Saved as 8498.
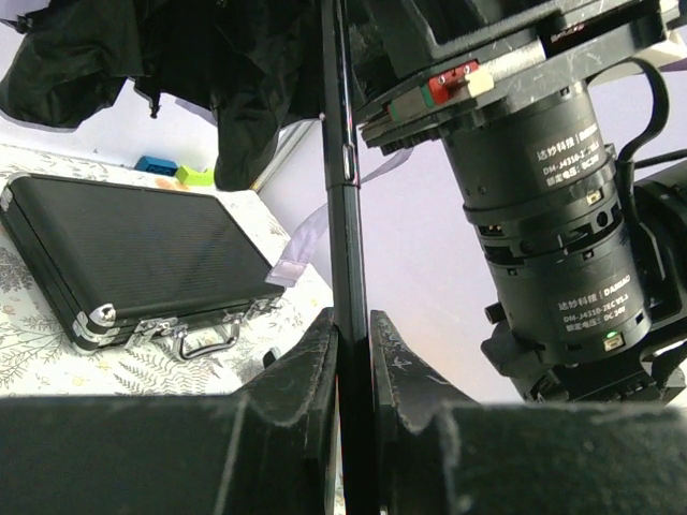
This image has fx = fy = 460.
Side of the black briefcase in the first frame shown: left.
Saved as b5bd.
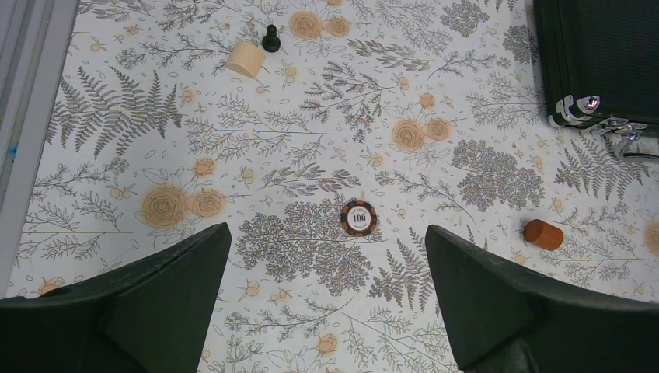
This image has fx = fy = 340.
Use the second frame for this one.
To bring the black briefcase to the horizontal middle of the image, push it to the left.
